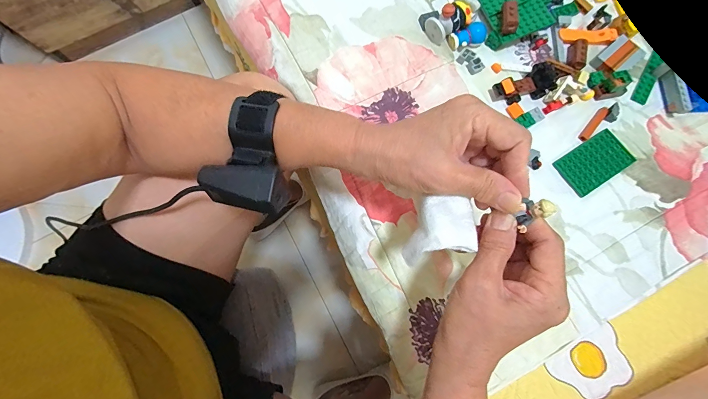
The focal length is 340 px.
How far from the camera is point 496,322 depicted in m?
0.224

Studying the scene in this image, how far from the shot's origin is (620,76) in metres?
0.380

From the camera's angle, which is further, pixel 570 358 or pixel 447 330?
pixel 570 358

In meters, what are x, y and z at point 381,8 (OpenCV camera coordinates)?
(0.034, -0.239, 0.423)

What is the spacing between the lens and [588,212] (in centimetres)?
36.5

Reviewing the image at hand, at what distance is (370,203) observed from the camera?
0.373 metres

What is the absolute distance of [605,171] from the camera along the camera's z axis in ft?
1.226

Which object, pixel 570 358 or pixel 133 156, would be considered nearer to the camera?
pixel 133 156

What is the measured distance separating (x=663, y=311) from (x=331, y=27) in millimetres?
477

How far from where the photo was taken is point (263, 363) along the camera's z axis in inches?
21.46

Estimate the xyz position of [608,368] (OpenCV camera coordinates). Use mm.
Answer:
(251, 167, 334)

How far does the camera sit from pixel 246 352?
53.5 cm

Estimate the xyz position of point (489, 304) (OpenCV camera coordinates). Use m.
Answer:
(0.090, 0.070, 0.225)

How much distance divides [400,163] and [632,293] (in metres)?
0.304

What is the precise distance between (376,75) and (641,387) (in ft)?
1.390

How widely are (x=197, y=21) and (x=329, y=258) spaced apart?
773 millimetres

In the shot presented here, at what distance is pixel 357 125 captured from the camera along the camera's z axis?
0.254 m

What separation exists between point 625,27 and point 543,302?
0.395m

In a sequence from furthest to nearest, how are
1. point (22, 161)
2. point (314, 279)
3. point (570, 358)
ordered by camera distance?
1. point (314, 279)
2. point (570, 358)
3. point (22, 161)

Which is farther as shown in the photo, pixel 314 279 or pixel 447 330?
pixel 314 279

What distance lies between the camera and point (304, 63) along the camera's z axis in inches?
15.56

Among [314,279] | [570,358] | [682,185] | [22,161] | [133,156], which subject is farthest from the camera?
[314,279]

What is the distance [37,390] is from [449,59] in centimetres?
45.6
